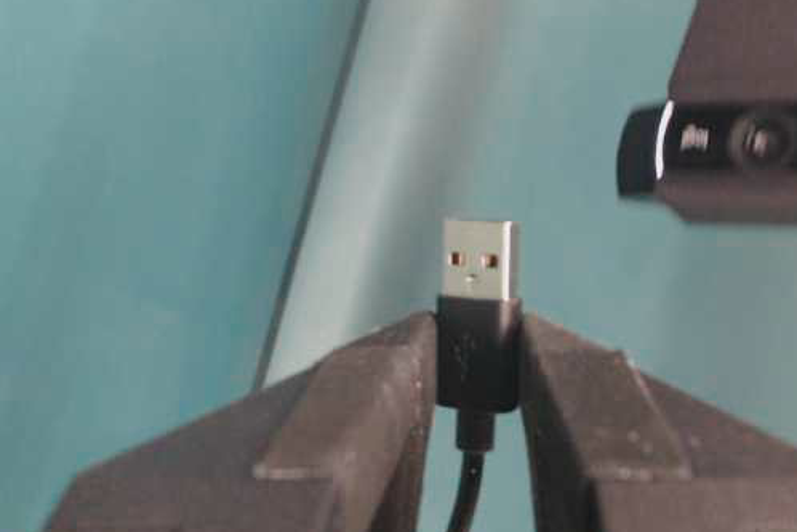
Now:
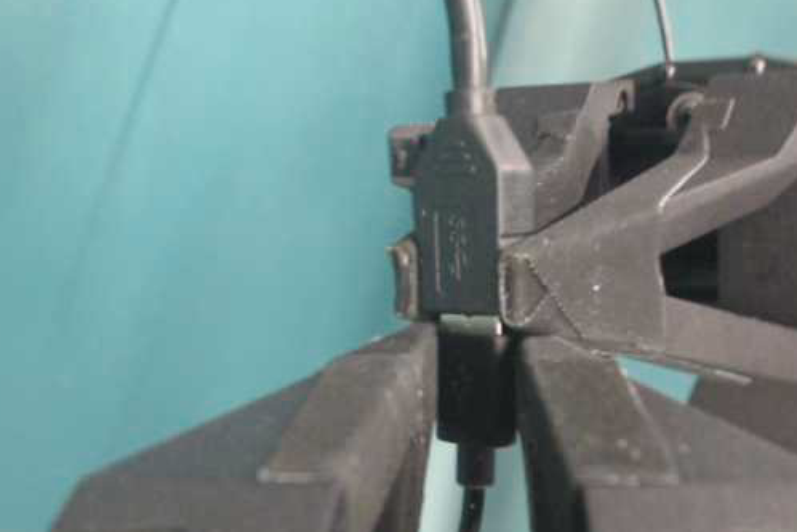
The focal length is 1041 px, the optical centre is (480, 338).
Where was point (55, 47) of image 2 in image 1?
out of view
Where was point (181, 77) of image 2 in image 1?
out of view
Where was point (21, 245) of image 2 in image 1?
out of view
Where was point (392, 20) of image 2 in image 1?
out of view
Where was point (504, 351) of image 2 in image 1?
moved
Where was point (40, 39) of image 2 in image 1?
out of view
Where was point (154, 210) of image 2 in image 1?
out of view
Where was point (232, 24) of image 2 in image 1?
out of view
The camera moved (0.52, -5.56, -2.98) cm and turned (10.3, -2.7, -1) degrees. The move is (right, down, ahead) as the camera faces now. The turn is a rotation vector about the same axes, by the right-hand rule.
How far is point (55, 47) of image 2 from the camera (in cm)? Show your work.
Same point in image 1: out of view, so can't triangulate
Depth by eye ≈ 25.8 cm
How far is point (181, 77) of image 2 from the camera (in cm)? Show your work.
Same point in image 1: out of view, so can't triangulate
Depth by eye ≈ 30.0 cm
